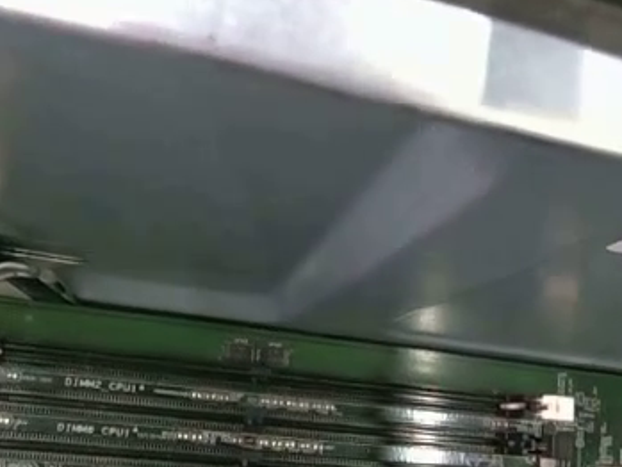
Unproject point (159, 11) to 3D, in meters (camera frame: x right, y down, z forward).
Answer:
(-0.007, -0.011, 0.037)

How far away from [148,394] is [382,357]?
0.198 ft

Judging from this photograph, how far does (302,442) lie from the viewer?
0.177 metres

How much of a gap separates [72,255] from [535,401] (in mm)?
120

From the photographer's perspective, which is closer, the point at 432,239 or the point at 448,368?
the point at 432,239

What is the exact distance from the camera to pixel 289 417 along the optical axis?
7.02 inches

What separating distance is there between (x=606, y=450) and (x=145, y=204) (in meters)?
0.160

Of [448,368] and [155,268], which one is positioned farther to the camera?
[448,368]

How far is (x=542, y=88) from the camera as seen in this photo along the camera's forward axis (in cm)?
4.1

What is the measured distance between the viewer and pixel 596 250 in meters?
0.094

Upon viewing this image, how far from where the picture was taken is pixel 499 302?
13.0 centimetres

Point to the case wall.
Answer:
(357, 207)

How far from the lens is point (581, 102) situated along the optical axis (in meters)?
0.042

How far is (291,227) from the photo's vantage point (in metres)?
0.102

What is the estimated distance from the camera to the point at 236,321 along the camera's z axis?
0.588ft

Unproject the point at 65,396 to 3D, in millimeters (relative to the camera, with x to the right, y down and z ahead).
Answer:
(-57, 38, 168)

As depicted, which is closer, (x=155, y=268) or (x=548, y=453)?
(x=155, y=268)

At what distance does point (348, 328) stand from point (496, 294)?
0.056 m
